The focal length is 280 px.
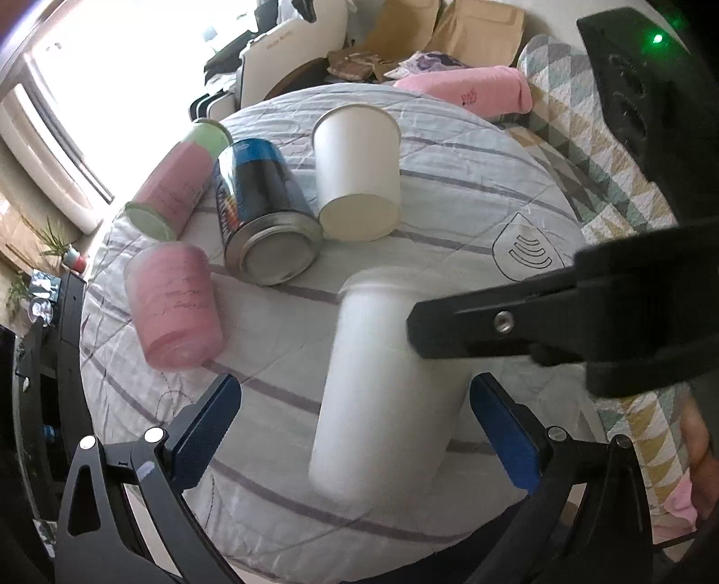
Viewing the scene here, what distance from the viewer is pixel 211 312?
0.502ft

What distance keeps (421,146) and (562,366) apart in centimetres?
22.4

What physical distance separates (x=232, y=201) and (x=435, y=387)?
151mm

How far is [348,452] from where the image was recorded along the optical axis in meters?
0.09

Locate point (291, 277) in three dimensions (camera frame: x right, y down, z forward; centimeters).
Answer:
(-4.2, -1.2, 18.5)

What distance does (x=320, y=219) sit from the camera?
17.0 centimetres

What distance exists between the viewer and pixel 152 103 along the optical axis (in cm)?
158.9

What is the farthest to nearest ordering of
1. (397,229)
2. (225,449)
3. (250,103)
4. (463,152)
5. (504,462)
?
(250,103)
(463,152)
(397,229)
(225,449)
(504,462)

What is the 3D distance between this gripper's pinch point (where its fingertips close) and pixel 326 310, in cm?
5.1

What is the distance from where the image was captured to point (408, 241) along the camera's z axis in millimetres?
187

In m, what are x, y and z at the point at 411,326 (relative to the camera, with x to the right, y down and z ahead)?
(0.018, 0.009, 0.084)

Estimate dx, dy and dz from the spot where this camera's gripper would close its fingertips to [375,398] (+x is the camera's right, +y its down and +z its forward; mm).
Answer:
(8, 1, -37)

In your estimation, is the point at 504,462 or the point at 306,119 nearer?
the point at 504,462

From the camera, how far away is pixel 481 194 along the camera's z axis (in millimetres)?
199

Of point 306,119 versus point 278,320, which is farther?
point 306,119

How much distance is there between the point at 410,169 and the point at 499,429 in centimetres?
21.2

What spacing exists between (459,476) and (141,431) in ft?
0.71

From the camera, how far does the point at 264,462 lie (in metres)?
0.13

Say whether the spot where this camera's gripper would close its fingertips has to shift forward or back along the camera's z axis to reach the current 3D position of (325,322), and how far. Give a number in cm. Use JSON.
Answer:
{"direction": "forward", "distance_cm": 3.7}

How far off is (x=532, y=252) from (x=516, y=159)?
0.386ft

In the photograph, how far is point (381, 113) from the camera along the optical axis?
171 millimetres

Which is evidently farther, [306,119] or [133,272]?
[306,119]

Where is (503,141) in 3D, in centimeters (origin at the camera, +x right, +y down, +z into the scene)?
(16.0, -16.6, 23.1)

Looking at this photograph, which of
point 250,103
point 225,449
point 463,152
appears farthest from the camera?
point 250,103

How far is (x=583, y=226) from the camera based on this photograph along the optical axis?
0.57 m

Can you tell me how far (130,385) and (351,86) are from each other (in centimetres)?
45.2

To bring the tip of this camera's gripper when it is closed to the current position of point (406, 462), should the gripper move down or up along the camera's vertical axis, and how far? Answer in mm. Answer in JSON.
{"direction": "down", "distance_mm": 28}
